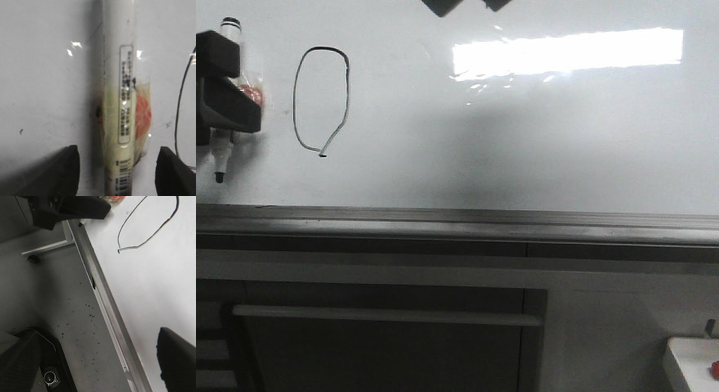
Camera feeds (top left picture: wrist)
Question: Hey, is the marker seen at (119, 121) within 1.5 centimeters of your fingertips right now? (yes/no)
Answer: No

